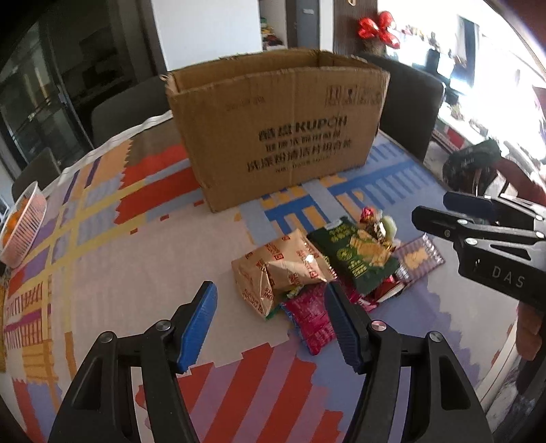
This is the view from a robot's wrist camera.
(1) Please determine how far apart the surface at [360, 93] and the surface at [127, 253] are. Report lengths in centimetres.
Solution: Between the surface at [360, 93] and the surface at [127, 253], the distance is 33.2 centimetres.
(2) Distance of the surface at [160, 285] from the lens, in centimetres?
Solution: From the lens, the surface at [160, 285] is about 19.8 centimetres away.
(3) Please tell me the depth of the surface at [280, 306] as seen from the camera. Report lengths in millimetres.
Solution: The surface at [280, 306] appears at a camera distance of 179 millimetres.
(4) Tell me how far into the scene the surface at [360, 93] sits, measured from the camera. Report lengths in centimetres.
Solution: Along the camera's viewing axis, the surface at [360, 93] is 17.0 centimetres out.
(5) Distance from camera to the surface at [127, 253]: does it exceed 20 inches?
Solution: nope
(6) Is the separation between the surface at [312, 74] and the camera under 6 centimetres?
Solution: nope
